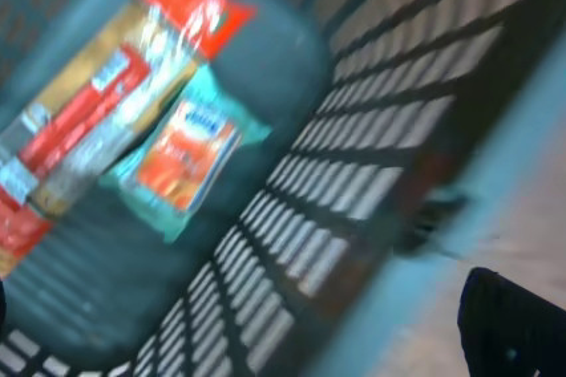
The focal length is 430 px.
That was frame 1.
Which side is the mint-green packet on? left
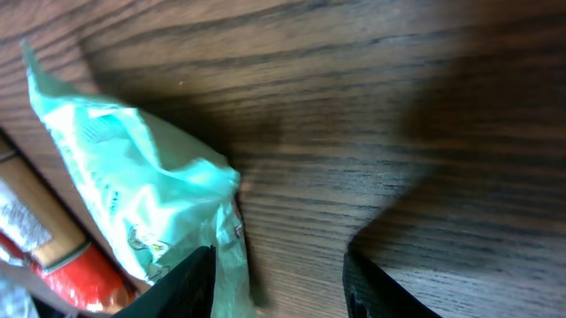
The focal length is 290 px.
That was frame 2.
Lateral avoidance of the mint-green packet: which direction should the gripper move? right
